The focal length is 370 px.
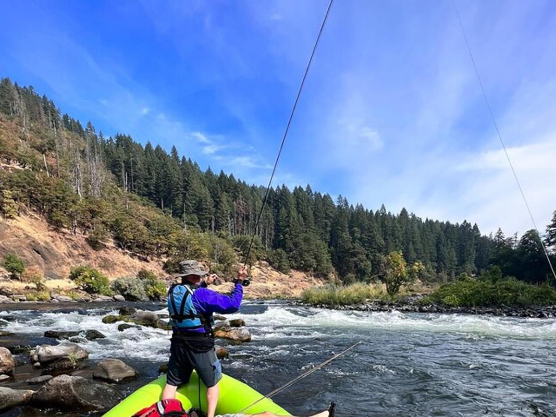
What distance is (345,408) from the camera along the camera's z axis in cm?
646

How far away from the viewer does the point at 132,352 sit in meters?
10.6

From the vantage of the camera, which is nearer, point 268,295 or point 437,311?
point 437,311

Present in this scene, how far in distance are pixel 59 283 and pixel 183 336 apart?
135 feet

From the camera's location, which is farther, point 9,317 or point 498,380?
point 9,317

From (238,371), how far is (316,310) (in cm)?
1776

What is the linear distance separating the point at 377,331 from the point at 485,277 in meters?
26.0

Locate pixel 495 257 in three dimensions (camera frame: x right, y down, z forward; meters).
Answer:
(39.47, 8.87, 66.51)

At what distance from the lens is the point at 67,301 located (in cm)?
3072

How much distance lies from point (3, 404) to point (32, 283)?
35.6m

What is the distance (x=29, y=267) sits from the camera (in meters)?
40.7

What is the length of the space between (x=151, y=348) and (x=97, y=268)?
43.3 meters

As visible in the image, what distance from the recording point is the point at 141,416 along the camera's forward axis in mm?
3981

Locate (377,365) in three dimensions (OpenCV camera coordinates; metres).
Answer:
(2.59, 4.06, 9.60)

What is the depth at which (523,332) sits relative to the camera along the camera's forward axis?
14.9m

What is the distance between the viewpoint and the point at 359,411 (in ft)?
20.7

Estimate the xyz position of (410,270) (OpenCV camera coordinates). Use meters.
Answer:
(18.22, 8.47, 50.53)

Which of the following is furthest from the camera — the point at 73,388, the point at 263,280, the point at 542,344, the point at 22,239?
the point at 263,280

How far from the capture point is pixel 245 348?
1178 centimetres

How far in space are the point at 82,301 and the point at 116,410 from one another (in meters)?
30.9

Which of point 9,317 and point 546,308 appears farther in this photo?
point 546,308

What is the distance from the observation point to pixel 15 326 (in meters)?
15.2

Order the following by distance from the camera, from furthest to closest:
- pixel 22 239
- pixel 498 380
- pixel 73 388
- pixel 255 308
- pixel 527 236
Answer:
pixel 527 236 → pixel 22 239 → pixel 255 308 → pixel 498 380 → pixel 73 388
